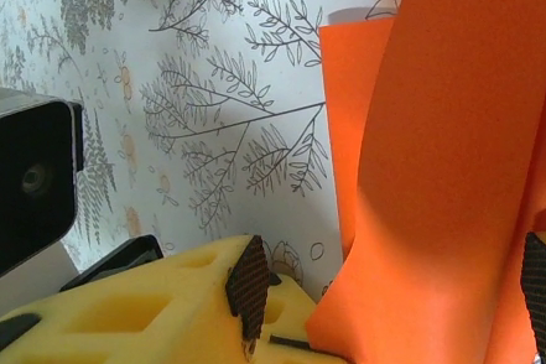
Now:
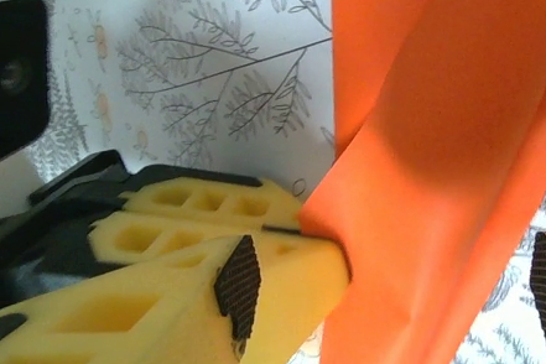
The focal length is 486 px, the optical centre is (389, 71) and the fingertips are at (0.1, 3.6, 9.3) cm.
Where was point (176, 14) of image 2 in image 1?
[195, 60]
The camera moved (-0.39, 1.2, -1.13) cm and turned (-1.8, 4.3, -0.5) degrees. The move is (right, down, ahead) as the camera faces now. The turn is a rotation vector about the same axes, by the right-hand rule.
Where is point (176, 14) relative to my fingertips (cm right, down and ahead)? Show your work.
Match in image 1: (195, 60)
Lens distortion: small
Without the rotation = (195, 60) rotated by (1.8, -4.3, 0.5) degrees = (151, 42)
Shift in y = 42 - 14 = 28 px
Pixels from centre = 42 - 71 = -29 px
Depth = (focal length × move down - pixels from centre × move ahead) / shift = (486 × 1.2 - (-29) × (-1.13)) / 28 = (583.2 - 32.77) / 28 = 550.43 / 28 = 19.7 cm
Right of the camera = (x - centre x) × depth / focal length = (176 - 389) × 19.7 / 486 = -8.6 cm
Down from the camera = (y - centre y) × depth / focal length = (14 - 71) × 19.7 / 486 = -2.3 cm
Offset = (right, down, depth) - fingertips = (-8.6, -2.3, 19.7) - (0.1, 3.6, 9.3) = (-8.7, -5.9, 10.4) cm
Would closing now pinch that exact spot? no
